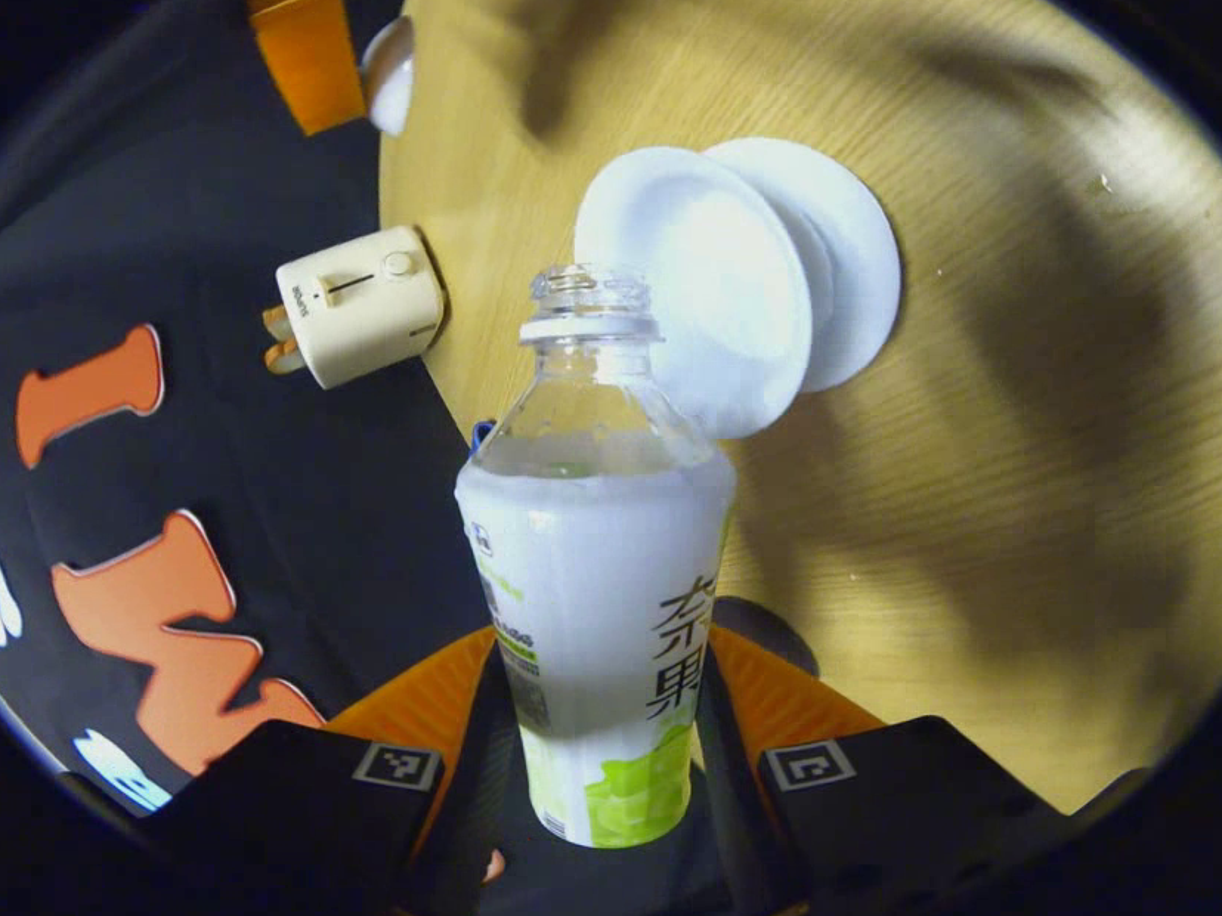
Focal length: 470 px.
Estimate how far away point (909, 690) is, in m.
0.154
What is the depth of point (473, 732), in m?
0.077
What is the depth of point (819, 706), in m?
0.080
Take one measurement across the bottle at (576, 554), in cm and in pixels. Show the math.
True span ≈ 4.9 cm
Edges: (469, 539), (715, 575)
Span in pixels = √((715 - 469)² + (575 - 539)²) = 249 px
